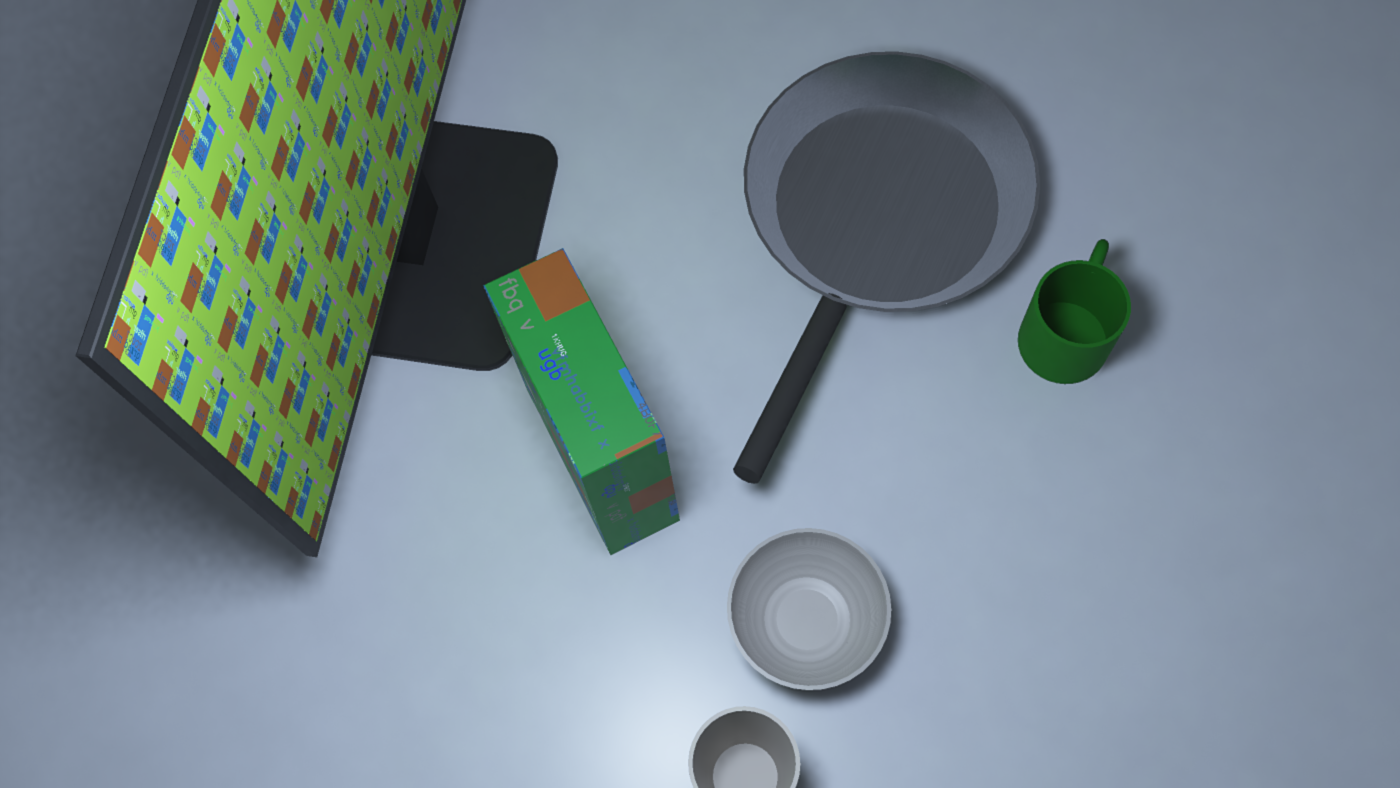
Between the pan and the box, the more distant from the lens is the pan.
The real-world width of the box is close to 6.5 cm.
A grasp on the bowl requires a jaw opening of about 12.0 cm.
